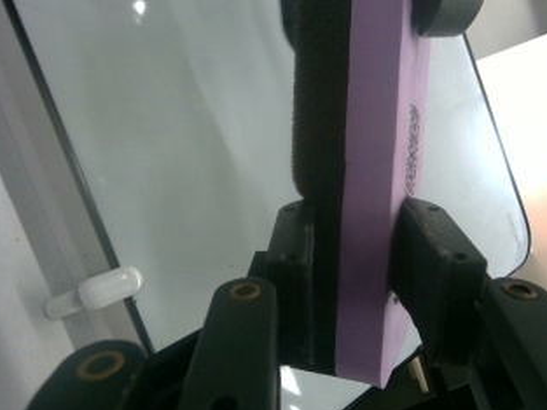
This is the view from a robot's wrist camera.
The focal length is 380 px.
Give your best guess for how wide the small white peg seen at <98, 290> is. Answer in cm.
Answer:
1.3cm
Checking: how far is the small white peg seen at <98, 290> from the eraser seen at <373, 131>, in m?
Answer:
0.127m
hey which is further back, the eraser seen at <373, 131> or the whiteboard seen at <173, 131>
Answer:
the whiteboard
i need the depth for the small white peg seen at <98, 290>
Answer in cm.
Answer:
14.8cm
